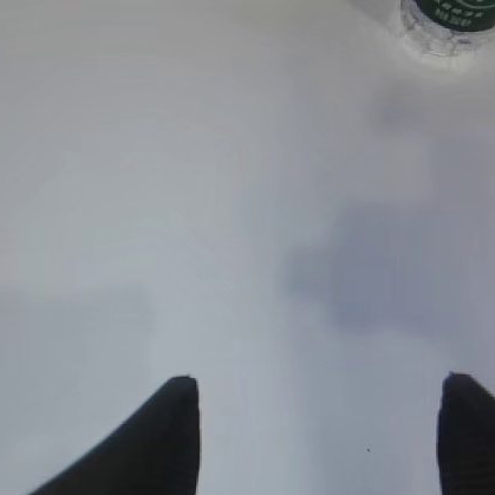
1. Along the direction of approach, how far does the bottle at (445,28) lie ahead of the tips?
Approximately 8.9 in
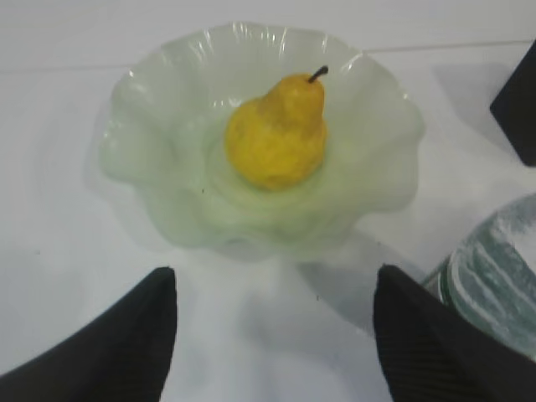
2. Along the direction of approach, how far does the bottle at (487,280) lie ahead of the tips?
Approximately 1.7 in
